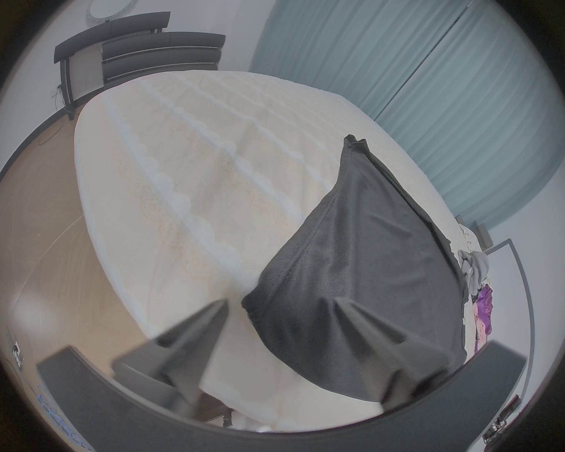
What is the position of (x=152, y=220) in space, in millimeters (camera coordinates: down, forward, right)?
(-4, 91, -96)

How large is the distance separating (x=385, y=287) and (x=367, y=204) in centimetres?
10.9

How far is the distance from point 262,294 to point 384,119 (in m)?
1.66

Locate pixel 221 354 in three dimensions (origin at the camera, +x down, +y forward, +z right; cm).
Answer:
(8.1, 7.4, -3.8)

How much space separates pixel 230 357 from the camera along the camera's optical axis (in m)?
0.07

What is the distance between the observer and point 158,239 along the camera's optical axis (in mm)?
89

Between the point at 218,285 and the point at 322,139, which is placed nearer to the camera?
the point at 218,285

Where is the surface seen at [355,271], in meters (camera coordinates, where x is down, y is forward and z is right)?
(0.042, 0.128, 0.067)

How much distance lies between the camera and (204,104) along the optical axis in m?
0.18

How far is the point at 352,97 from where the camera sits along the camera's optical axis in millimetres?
1070

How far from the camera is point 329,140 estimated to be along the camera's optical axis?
0.27 meters

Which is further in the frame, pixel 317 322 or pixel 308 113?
pixel 308 113

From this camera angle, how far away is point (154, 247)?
86 mm

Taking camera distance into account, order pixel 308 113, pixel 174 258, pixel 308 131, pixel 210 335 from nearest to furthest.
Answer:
pixel 210 335 < pixel 174 258 < pixel 308 131 < pixel 308 113

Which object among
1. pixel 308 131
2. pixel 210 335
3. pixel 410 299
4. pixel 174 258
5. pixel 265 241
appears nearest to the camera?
pixel 210 335

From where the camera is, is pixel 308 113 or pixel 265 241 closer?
pixel 265 241

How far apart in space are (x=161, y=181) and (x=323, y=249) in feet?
0.50

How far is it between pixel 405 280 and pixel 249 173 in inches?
8.98

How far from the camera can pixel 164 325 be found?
0.07 meters

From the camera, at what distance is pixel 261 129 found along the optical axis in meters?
0.19

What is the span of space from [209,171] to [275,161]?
7.7 centimetres

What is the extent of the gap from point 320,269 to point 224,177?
11.7 cm

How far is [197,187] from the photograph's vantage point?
117 mm
